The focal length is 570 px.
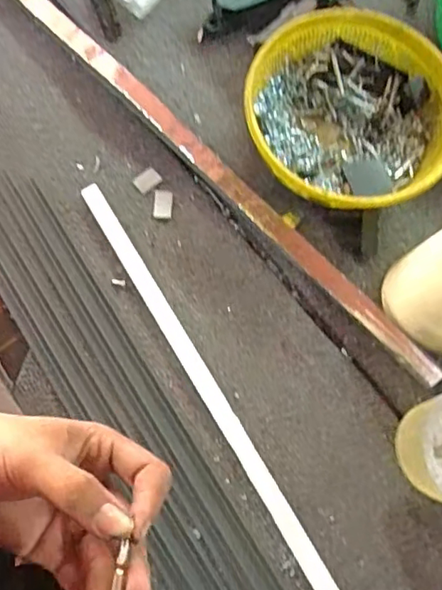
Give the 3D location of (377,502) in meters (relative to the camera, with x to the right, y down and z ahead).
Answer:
(0.124, 0.168, 0.500)

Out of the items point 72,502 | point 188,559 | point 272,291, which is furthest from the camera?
point 272,291

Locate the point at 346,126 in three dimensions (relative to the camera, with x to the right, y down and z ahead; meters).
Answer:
(0.118, -0.162, 0.559)

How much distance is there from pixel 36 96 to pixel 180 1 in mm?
178

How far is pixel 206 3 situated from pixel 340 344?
1.189 feet

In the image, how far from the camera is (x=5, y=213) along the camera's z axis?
0.526 metres

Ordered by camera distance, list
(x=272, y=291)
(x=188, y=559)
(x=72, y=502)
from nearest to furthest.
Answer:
(x=72, y=502) → (x=188, y=559) → (x=272, y=291)

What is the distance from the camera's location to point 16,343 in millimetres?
500

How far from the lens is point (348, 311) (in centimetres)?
53.4

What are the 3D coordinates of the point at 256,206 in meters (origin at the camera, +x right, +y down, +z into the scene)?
(0.031, -0.082, 0.530)

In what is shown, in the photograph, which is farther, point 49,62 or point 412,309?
point 49,62

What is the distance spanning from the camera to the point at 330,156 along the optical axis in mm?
550

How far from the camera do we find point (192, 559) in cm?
47.9

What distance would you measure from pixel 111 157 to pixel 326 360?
10.86 inches

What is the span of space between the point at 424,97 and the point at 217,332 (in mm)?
294

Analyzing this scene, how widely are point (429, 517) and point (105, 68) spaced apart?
493mm

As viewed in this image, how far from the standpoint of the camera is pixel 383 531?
49.8 cm

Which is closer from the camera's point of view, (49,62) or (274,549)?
(274,549)

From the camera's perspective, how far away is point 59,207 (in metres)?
0.528

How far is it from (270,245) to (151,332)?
5.31 inches

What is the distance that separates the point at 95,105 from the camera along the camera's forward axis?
0.548 m

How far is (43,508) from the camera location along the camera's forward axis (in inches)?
13.62

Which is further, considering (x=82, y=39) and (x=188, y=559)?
(x=82, y=39)
